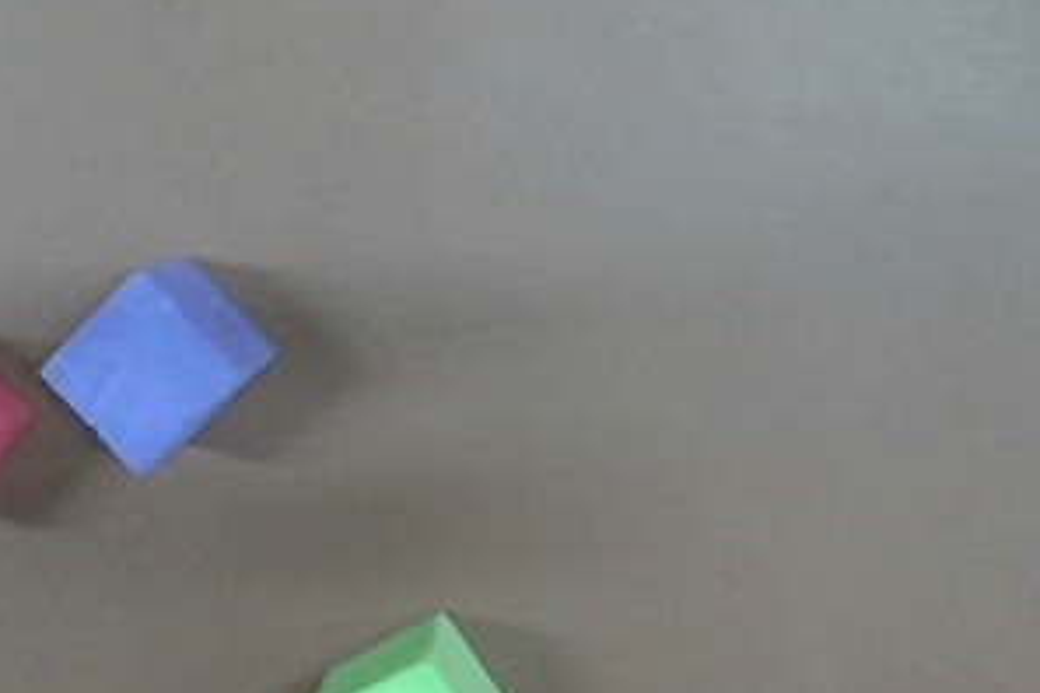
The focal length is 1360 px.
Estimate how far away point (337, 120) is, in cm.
57.3
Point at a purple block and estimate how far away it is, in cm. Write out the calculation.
Position in the image: (162, 358)
Edges: (91, 426), (223, 295)
Size in the image = √((223 − 91)² + (426 − 295)²) = 186 px
Real size ≈ 7.4 cm
Depth = focal length × real size ÷ size in the image = 1360 × 7.4 ÷ 186 = 54.1 cm
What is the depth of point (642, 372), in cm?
58.0
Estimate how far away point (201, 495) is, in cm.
59.5
